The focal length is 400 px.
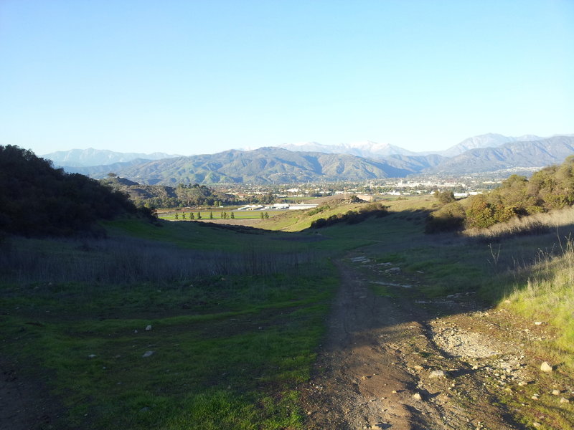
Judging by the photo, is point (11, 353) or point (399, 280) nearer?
point (11, 353)

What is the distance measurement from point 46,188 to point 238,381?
124ft

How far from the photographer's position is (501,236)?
24.5 metres

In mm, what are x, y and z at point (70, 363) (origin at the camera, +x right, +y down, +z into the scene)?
(-4086, 2812, 7477)

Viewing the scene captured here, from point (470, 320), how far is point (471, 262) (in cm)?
845

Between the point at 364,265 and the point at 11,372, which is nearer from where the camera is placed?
the point at 11,372

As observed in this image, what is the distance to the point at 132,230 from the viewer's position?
44.9 metres

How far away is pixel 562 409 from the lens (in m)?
5.52

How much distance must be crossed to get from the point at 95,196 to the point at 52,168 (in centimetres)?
629

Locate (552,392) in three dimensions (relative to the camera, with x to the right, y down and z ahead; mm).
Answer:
(4031, 2700, 6020)

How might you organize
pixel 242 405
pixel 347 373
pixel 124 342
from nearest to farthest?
1. pixel 242 405
2. pixel 347 373
3. pixel 124 342

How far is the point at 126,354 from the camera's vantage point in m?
8.25

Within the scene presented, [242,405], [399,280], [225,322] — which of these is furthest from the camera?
[399,280]

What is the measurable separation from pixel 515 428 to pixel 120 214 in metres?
50.2

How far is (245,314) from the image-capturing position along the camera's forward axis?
1200 centimetres

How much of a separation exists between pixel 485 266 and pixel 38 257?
1986 cm

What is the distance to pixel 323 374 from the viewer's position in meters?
6.91

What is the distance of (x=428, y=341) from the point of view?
877cm

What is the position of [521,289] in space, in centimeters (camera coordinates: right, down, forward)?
(679, 215, 1148)

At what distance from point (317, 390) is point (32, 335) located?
697cm

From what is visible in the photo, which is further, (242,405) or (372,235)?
(372,235)

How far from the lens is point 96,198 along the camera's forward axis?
4647cm

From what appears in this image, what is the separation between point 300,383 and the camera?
6.56 m
